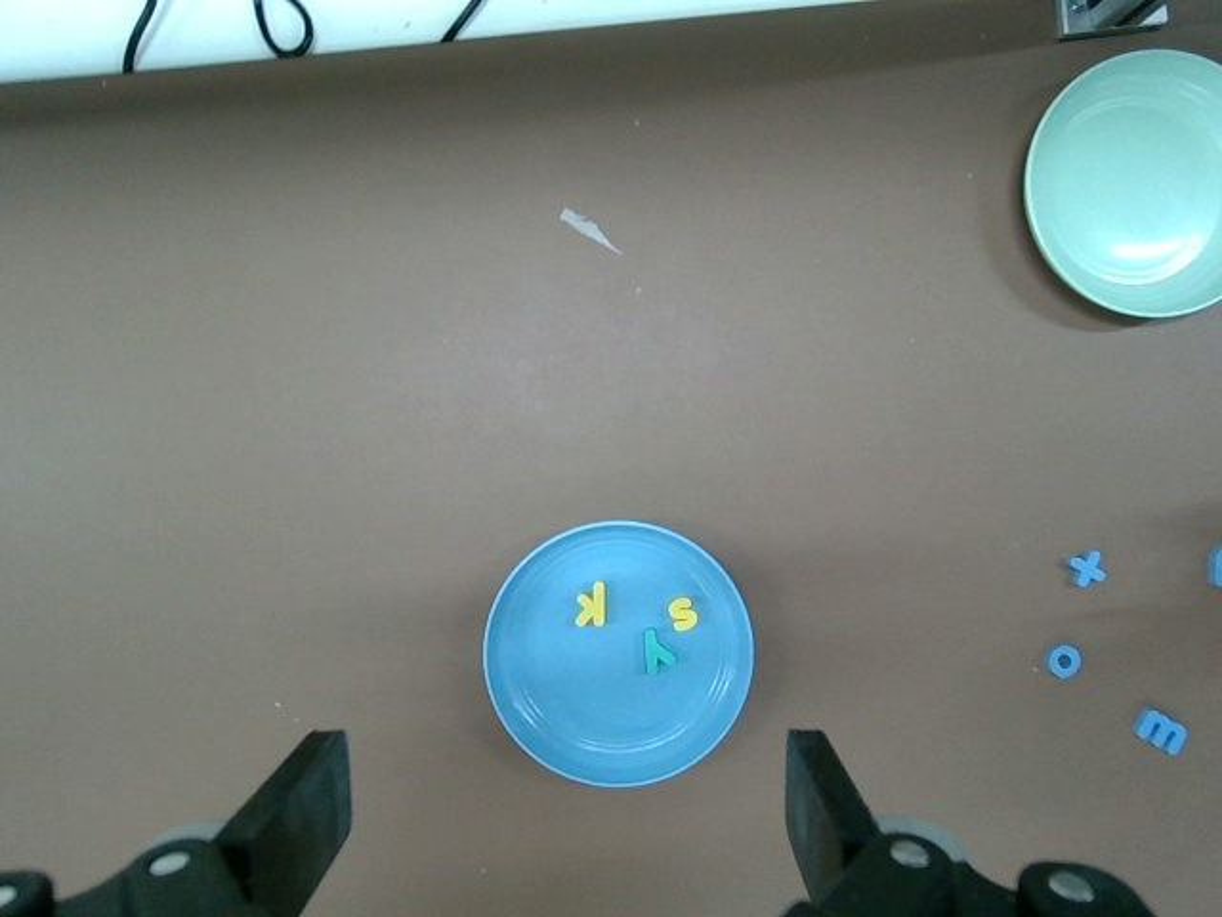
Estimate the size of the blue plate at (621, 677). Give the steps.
True span ≈ 19.7 cm
Edge pixels: (484, 654), (753, 654)
Apparent span = 753 − 484 = 269 px
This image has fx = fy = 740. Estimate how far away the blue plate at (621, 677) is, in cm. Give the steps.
Distance from the camera = focal length × true span ÷ apparent span = 740 × 19.7 ÷ 269 = 54.2 cm
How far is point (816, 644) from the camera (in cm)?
56.9
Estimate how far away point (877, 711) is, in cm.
57.2
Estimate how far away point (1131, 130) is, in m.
0.564
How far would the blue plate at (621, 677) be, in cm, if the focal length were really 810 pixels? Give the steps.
Distance from the camera = focal length × true span ÷ apparent span = 810 × 19.7 ÷ 269 = 59.3 cm
